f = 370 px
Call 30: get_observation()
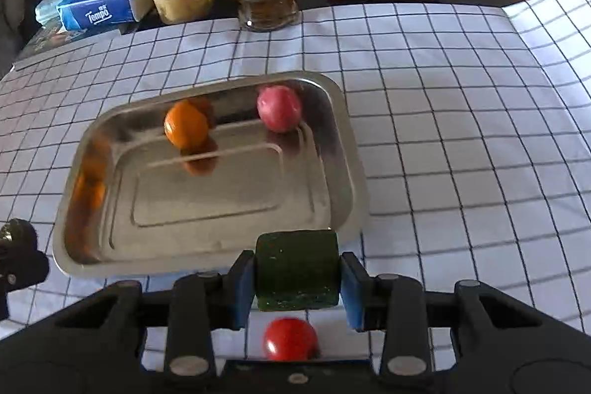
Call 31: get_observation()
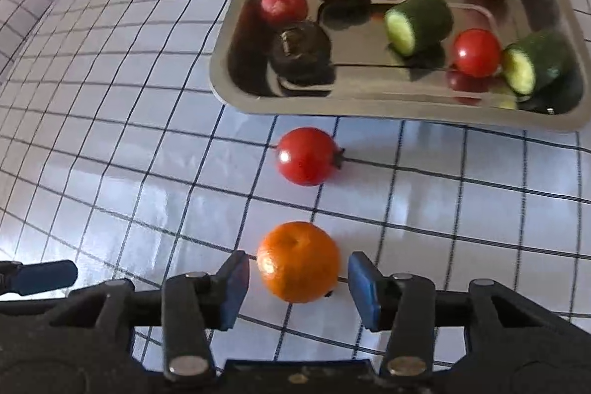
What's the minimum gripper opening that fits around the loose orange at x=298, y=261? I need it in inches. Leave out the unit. 1.6
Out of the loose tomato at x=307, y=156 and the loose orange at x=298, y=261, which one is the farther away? loose tomato
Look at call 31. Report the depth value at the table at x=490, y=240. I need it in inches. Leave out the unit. 7.5
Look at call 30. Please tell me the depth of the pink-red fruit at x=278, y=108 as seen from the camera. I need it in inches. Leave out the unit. 12.4
